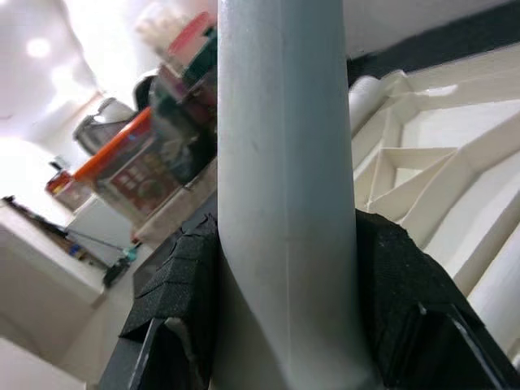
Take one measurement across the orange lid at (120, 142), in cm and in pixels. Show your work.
Real size ≈ 29.5 cm
Edge pixels: (79, 180), (150, 116)
Size in pixels = √((150 − 79)² + (180 − 116)²) = 96 px
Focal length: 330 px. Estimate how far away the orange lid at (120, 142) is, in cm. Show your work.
Distance from the camera = focal length × real size ÷ size in pixels = 330 × 29.5 ÷ 96 = 101.4 cm
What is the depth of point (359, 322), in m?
0.08
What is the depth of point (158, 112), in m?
1.04
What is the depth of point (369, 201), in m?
0.33
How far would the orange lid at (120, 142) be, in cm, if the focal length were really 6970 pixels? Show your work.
Distance from the camera = focal length × real size ÷ size in pixels = 6970 × 29.5 ÷ 96 = 2141.8 cm
